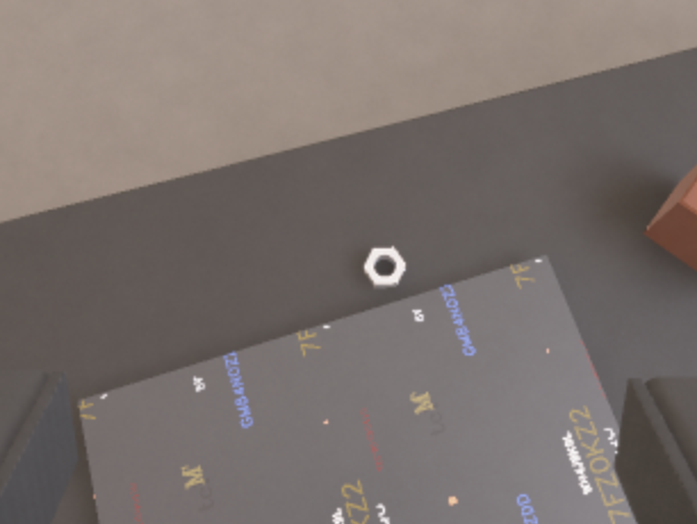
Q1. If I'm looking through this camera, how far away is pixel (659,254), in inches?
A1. The camera is 14.7 inches from pixel (659,254).

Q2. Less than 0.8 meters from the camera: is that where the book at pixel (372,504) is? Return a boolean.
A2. True

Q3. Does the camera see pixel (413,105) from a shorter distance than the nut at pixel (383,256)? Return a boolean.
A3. False

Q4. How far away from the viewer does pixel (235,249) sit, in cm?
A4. That's 37.6 centimeters.

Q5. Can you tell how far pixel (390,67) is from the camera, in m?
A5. Its depth is about 1.191 meters.

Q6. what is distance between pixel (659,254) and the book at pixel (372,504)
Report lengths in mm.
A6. approx 168 millimeters

